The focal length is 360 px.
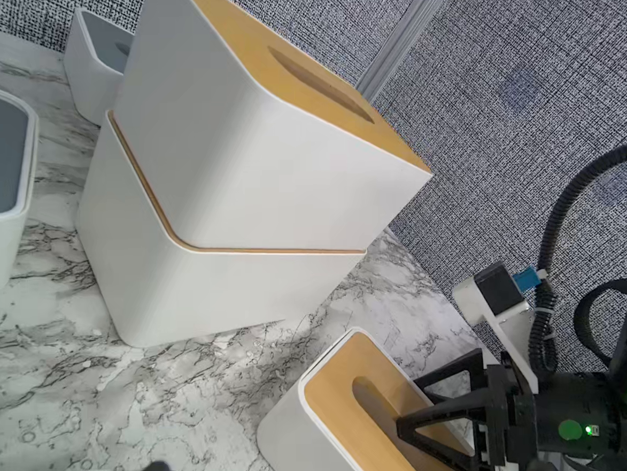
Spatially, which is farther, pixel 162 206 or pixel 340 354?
pixel 340 354

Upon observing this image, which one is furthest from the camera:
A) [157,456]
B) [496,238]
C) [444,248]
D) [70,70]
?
[444,248]

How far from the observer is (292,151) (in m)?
0.197

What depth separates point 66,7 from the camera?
1.589 feet

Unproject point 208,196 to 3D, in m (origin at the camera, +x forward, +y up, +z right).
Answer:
(0.194, 0.018, -0.053)

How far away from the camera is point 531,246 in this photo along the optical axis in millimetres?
670

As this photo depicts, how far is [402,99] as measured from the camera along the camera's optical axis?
2.755ft

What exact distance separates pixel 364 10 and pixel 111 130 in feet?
2.129

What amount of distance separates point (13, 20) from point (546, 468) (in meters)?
0.616

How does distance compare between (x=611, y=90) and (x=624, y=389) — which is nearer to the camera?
(x=624, y=389)

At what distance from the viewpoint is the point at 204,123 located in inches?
7.35

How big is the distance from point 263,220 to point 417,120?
68.7 centimetres

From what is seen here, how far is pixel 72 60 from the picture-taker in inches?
16.63

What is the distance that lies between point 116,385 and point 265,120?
177 mm

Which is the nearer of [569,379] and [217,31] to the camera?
[217,31]

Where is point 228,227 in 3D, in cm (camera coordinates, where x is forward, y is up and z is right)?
(21.4, 0.3, -4.8)

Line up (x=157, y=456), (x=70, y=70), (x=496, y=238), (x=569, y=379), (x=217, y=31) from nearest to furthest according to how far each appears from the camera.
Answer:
(x=217, y=31) < (x=157, y=456) < (x=569, y=379) < (x=70, y=70) < (x=496, y=238)

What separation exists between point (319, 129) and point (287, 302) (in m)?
0.177

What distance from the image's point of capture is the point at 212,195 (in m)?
0.193

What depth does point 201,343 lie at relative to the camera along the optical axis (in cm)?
28.3

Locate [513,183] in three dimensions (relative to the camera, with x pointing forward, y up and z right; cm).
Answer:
(69.4, 9.3, 39.8)

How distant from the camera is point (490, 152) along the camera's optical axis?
2.364 feet

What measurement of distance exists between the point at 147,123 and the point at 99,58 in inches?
8.59
